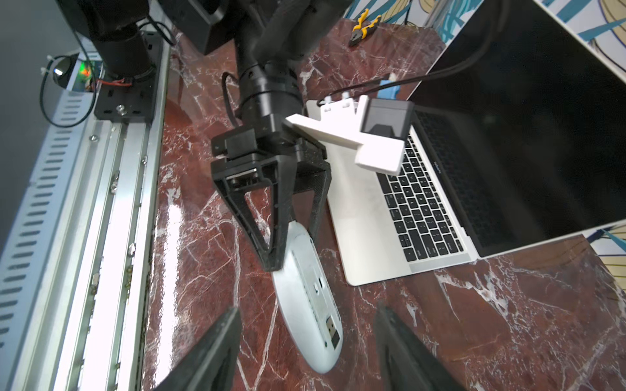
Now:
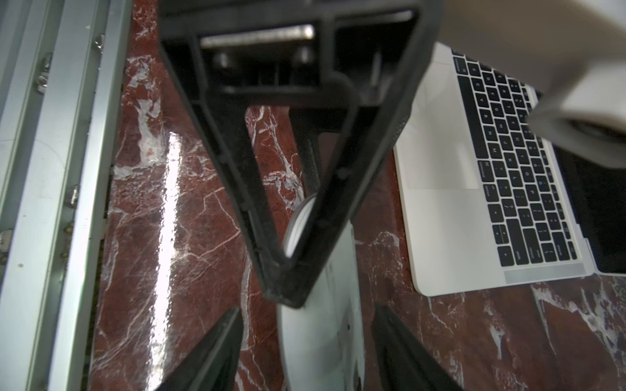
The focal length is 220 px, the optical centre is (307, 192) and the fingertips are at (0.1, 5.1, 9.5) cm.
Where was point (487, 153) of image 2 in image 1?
[390, 189]
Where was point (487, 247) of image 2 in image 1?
[396, 250]
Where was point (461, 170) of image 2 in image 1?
[373, 203]
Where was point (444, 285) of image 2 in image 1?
[367, 277]
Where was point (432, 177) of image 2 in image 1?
[353, 210]
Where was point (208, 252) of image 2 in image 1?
[212, 273]
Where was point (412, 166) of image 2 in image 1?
[340, 204]
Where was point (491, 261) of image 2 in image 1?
[399, 259]
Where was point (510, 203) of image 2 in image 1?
[410, 219]
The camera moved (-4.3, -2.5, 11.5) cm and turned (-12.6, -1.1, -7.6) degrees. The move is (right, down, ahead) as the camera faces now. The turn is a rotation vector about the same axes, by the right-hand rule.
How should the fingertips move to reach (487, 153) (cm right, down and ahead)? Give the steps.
Match in image 1: (390, 189)
Lens distortion: small
Corrected for the turn = (390, 189) rotated by (12.6, 1.1, 7.6) degrees = (400, 151)
Parallax in x = 400 − 487 = -87 px
Pixels from centre = 400 − 307 = 93 px
Depth = (focal length × move right − pixels from centre × move ahead) ÷ parallax = (220 × (-4.3) − 93 × 11.5) ÷ (-87) = (-946 − 1069.5) ÷ (-87) = -2015.5 ÷ (-87) = 23.2 cm
Right of the camera ≈ 19.0 cm
Down from the camera ≈ -3.8 cm
Offset = (right, down, depth) − fingertips = (19.0, -3.8, 23.2) − (0.1, 5.1, 9.5) = (18.9, -8.9, 13.7) cm
Would closing now pinch that exact spot? no
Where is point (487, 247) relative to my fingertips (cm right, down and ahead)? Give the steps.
Match in image 1: (396, 250)
Lens distortion: small
Corrected for the turn = (396, 250) rotated by (12.6, 1.1, 7.6) degrees = (392, 212)
Parallax in x = 392 − 487 = -95 px
Pixels from centre = 392 − 307 = 85 px
Depth = (focal length × move right − pixels from centre × move ahead) ÷ parallax = (220 × (-4.3) − 85 × 11.5) ÷ (-95) = (-946 − 977.5) ÷ (-95) = -1923.5 ÷ (-95) = 20.2 cm
Right of the camera ≈ 16.6 cm
Down from the camera ≈ 4.7 cm
Offset = (right, down, depth) − fingertips = (16.6, 4.7, 20.2) − (0.1, 5.1, 9.5) = (16.5, -0.4, 10.7) cm
Would closing now pinch that exact spot? no
